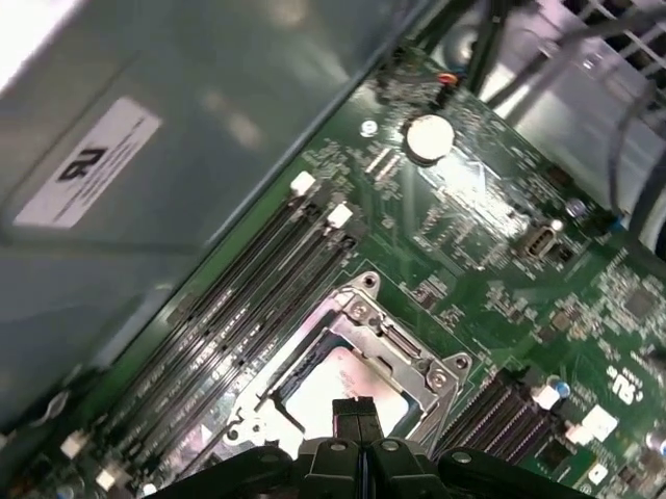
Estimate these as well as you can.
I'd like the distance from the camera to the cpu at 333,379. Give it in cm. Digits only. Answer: 18.0
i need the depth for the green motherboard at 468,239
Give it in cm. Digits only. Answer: 18.8
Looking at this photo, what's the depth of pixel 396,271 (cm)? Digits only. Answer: 18.8
